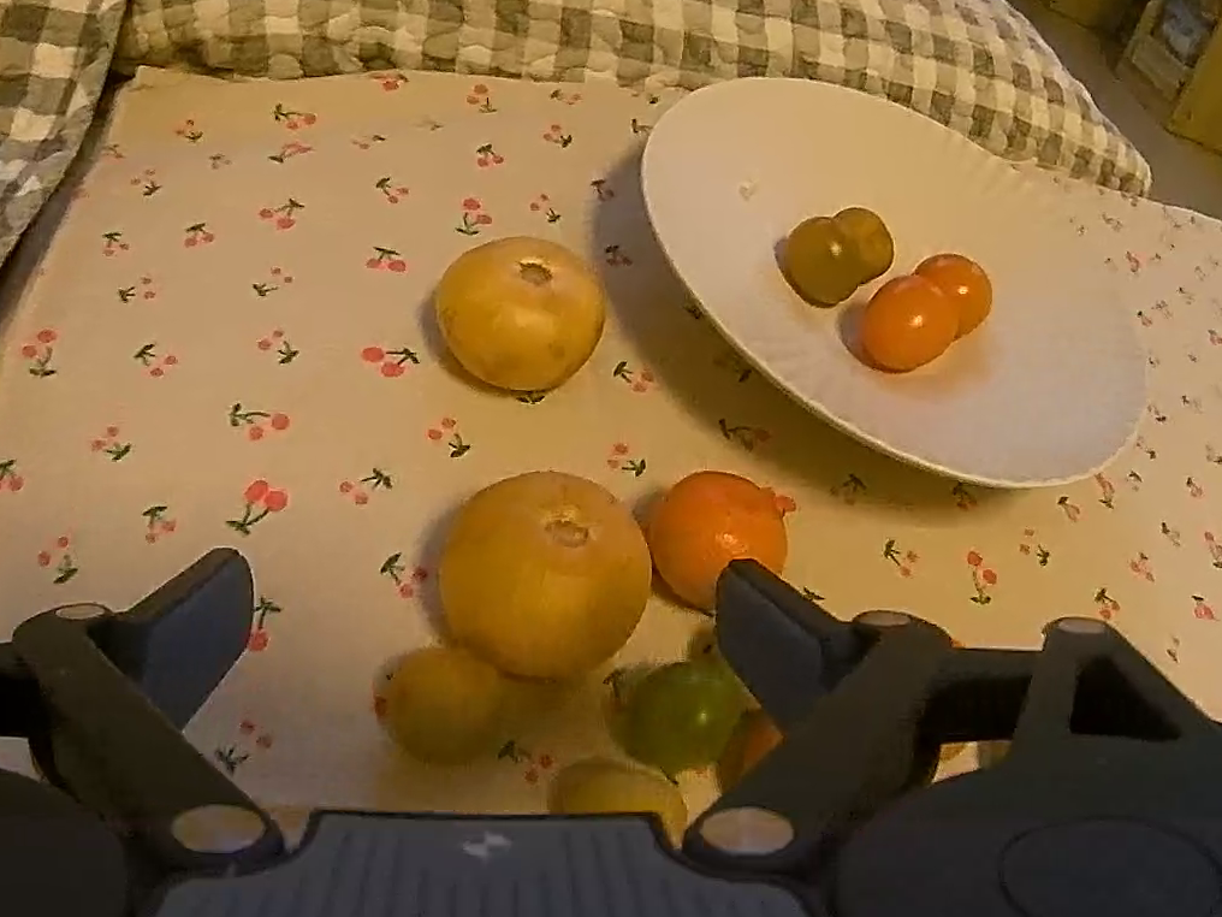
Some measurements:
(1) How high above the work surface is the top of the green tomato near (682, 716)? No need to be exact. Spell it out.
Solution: one inch
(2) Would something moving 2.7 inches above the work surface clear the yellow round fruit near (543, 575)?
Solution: yes
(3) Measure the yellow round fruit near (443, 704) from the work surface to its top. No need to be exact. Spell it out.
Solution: one inch
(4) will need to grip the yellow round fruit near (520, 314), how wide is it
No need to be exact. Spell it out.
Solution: two inches
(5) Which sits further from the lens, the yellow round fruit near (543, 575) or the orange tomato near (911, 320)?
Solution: the orange tomato
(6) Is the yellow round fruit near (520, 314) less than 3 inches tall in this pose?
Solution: yes
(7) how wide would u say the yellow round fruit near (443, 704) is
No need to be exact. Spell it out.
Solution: one inch
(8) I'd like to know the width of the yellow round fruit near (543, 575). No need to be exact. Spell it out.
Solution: two inches
